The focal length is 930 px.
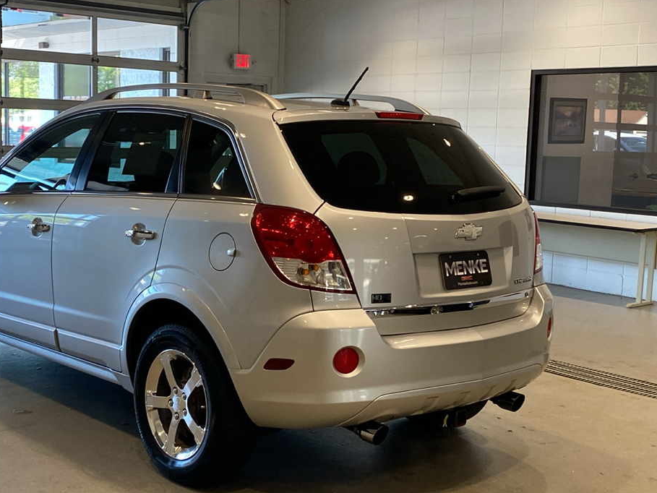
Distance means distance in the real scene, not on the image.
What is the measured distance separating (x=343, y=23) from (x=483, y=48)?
2.46m

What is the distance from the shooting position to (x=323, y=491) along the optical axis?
3644mm

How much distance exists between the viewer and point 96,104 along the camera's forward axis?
4.42 m

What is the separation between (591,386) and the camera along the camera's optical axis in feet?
18.1

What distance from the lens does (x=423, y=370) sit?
3.33m

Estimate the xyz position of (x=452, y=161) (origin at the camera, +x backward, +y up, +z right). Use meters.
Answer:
(-3.81, 0.34, 0.50)

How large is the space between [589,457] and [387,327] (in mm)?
1504

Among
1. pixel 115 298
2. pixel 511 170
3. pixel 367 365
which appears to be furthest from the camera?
pixel 511 170

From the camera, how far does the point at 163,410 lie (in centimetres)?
375

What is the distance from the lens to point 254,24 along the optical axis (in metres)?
12.8

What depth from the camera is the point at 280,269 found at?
3.22 metres

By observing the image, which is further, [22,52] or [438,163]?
[22,52]

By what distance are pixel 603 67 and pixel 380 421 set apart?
672 cm

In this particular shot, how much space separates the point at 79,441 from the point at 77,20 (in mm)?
8207

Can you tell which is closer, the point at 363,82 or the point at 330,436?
the point at 330,436

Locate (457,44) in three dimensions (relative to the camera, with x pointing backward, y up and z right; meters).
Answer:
(-10.54, 2.25, 1.44)

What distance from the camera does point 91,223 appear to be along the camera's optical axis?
402cm

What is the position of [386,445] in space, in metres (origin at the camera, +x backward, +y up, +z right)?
(-4.25, -0.91, 0.26)

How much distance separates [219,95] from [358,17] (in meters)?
7.90

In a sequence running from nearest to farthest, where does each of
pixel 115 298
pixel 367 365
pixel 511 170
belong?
1. pixel 367 365
2. pixel 115 298
3. pixel 511 170

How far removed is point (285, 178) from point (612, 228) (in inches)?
227

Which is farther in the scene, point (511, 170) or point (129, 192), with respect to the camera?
point (511, 170)

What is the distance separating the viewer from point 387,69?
37.5 feet
